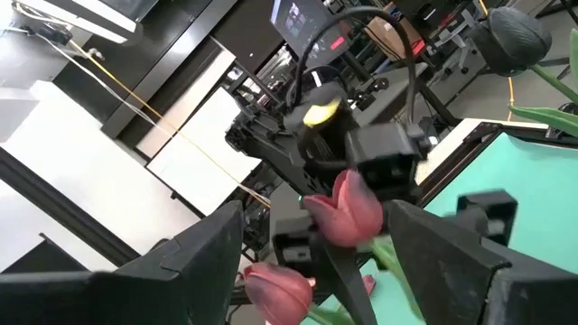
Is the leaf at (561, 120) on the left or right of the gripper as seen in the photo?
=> right
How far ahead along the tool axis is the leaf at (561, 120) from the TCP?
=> 3.3in
